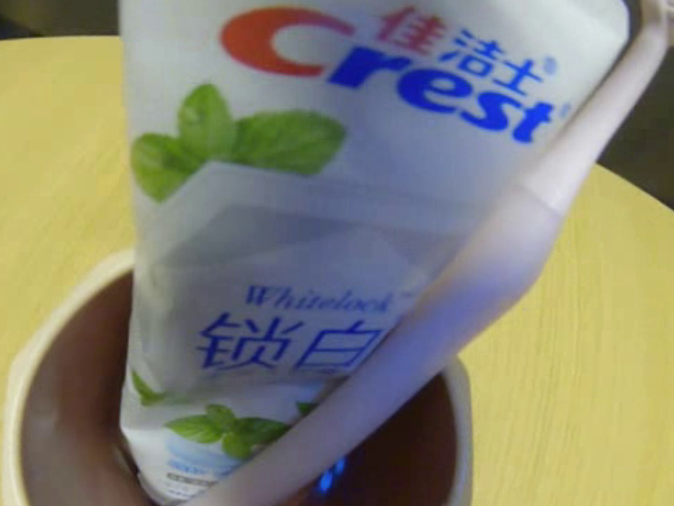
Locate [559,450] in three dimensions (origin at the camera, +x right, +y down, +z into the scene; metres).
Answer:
(0.116, 0.098, 0.183)

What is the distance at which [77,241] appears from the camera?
19.6 cm

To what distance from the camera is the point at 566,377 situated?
208 mm

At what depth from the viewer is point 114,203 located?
213 millimetres

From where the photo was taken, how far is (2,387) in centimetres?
14.8

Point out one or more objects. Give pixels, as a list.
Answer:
- toothpaste [303,159]
- toothbrush [456,286]

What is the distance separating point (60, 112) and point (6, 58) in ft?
0.515

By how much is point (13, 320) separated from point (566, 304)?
0.291m

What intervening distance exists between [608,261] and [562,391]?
12.3 cm

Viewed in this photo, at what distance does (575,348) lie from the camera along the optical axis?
0.220m

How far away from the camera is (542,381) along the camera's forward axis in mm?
203

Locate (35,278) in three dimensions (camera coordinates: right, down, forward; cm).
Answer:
(-14.1, 0.7, 18.0)

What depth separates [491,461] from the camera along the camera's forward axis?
173 millimetres

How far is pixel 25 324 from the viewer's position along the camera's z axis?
166 millimetres

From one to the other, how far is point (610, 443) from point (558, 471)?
0.045 metres

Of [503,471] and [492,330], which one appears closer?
[503,471]
